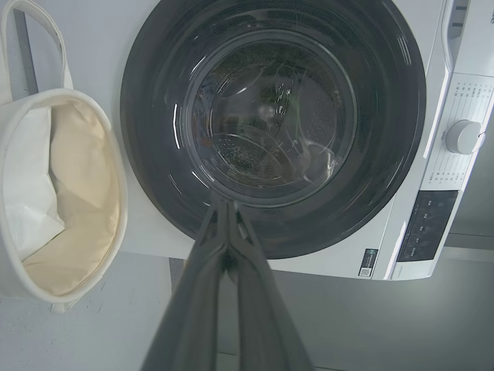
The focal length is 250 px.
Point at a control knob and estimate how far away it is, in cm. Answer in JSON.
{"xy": [463, 136], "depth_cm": 42.5}
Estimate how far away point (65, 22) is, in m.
0.46
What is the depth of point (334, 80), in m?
0.44
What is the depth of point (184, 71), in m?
0.46
